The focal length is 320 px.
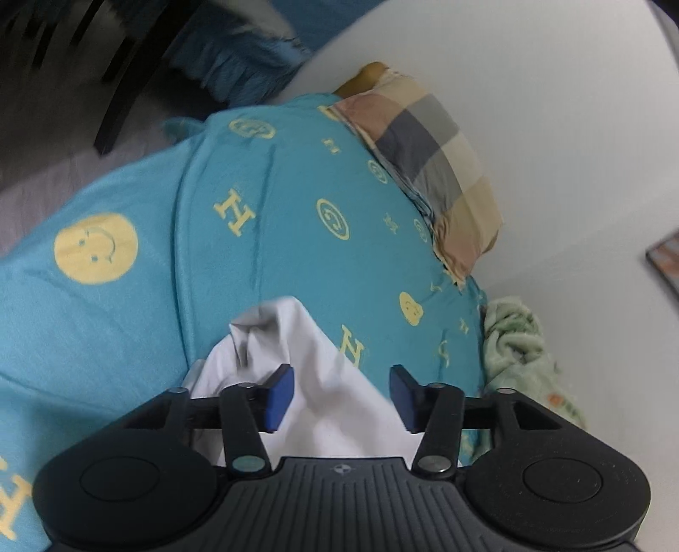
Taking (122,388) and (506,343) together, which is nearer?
(122,388)

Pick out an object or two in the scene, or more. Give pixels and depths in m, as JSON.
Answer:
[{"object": "white wall", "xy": [530, 127], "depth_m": 0.957}]

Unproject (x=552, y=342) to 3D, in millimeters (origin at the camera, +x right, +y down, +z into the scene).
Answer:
(789, 169, 1002)

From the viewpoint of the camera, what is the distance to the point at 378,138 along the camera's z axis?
0.808 meters

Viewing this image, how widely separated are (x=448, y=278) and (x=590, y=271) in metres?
0.770

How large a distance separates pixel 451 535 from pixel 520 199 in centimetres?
140.4

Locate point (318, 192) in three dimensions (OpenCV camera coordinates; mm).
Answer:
(-39, -164, 480)

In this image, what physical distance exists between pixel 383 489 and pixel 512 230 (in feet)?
4.725

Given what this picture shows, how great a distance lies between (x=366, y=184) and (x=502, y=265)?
985 mm

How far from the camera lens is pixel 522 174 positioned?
1.081 m

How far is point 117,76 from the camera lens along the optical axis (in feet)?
2.191

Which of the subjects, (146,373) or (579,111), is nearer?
(146,373)

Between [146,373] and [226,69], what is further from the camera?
[226,69]

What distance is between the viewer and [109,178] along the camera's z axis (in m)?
0.228

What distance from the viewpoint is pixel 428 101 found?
0.874 metres

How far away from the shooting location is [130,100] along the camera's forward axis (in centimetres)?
50.6

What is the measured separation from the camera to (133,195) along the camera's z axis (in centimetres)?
23.1

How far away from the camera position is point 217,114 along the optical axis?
404mm
